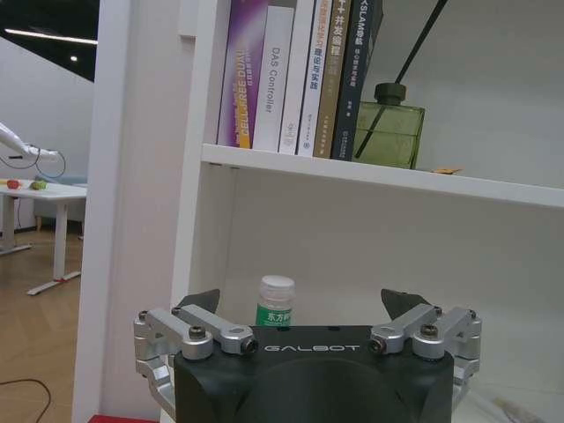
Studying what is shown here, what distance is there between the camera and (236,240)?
0.611 metres

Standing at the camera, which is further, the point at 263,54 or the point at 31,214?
the point at 31,214

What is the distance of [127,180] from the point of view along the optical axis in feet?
2.018

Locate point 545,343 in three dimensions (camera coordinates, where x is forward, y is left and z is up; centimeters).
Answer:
(61.6, -46.9, -22.7)

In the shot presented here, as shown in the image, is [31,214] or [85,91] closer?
[31,214]

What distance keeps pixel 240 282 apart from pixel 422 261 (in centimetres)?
32.3

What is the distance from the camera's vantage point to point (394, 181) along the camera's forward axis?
1.168 ft

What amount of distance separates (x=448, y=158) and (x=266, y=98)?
353 mm

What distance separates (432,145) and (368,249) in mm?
207

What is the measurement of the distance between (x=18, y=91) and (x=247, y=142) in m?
4.493

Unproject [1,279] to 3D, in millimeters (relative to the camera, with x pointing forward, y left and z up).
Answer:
(2697, 2213, -498)

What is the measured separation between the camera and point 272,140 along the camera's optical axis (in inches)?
16.13

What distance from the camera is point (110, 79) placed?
0.587 metres

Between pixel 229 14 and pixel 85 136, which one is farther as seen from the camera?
pixel 85 136

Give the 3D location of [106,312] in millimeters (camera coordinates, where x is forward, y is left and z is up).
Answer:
(632, 325, -176)

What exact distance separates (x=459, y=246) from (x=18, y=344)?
2284mm

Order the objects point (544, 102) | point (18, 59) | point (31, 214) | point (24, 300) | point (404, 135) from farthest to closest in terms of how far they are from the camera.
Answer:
point (31, 214)
point (18, 59)
point (24, 300)
point (544, 102)
point (404, 135)

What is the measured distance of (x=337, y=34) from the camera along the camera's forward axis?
39.1 cm

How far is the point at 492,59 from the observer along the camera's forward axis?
0.568 metres

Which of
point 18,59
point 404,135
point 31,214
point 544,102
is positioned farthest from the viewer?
point 31,214

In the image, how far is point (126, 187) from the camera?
2.022 ft

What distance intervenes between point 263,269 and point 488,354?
432 mm

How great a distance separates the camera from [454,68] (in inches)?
22.50
